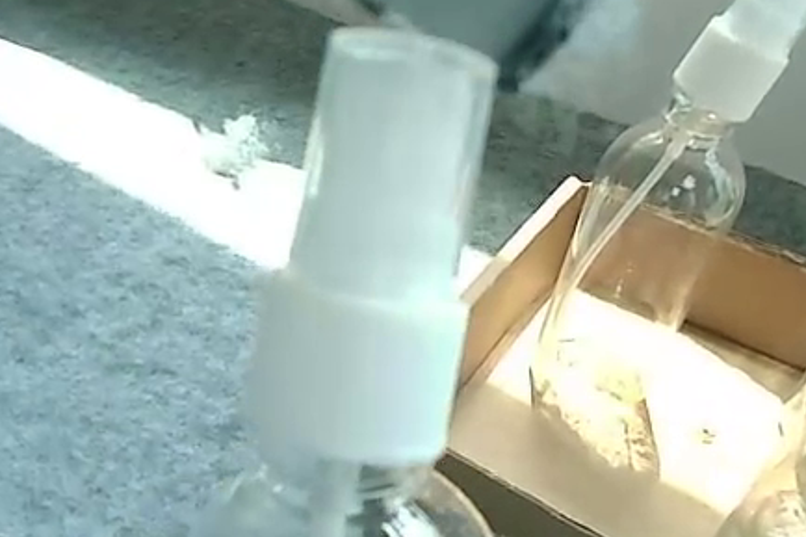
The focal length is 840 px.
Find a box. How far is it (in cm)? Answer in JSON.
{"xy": [727, 374], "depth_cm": 30.5}
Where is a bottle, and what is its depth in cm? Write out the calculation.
Pixel: (628, 275)
Edge pixels: (601, 161), (736, 213)
Span in the image = sqrt((736 - 601)^2 + (213 - 161)^2) = 145 px
Real span: about 4.0 cm
Distance from the camera = focal length * real span / span in the image = 840 * 4.0 / 145 = 23.2 cm
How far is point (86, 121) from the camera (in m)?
0.387
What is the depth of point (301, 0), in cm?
50.3
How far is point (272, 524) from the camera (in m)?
0.096
